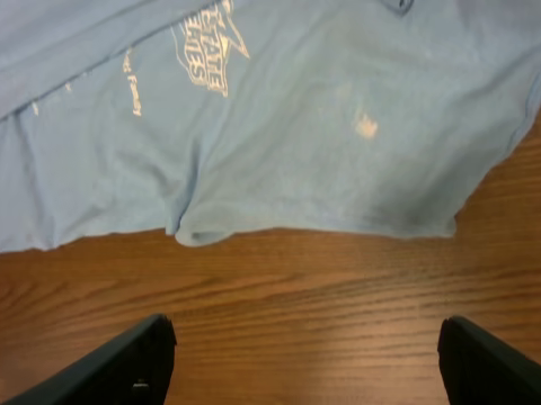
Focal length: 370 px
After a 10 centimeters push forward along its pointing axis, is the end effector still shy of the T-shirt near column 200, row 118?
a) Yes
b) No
a
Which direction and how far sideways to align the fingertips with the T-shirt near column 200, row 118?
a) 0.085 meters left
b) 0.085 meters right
a
